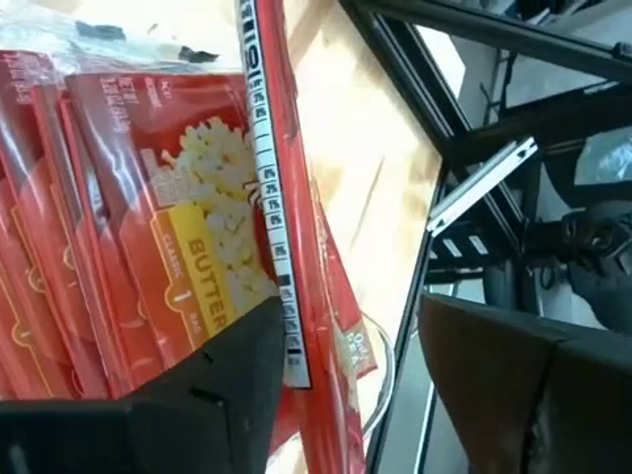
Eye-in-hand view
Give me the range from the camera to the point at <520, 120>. 48.1 centimetres
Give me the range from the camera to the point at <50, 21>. 22.0 centimetres
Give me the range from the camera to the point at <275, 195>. 10.4 centimetres
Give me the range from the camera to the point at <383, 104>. 50.1 centimetres
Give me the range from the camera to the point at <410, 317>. 46.7 centimetres
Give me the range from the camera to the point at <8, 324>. 15.1 centimetres
